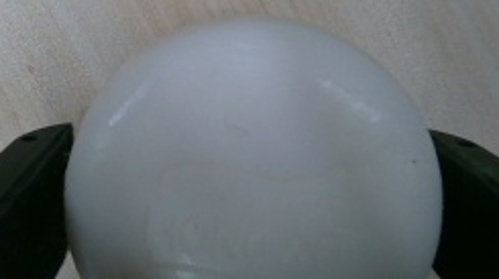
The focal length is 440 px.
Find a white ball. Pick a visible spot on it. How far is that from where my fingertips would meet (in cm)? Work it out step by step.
Where the fingertips would meet: at (229, 141), depth ≈ 11.2 cm
White ball: at (253, 180), depth ≈ 6.7 cm
Forward = object depth - fingertip depth = 6.7 - 11.2 = -4.5 cm
Right of the fingertips ≈ 0.0 cm
Down from the fingertips ≈ 0.3 cm
Total distance = sqrt(forward^2 + right^2 + down^2) = sqrt((-4.5)^2 + 0.0^2 + 0.3^2) = 4.5 cm
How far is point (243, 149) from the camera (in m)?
0.067
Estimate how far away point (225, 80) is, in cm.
6.8
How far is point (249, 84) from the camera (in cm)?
6.7
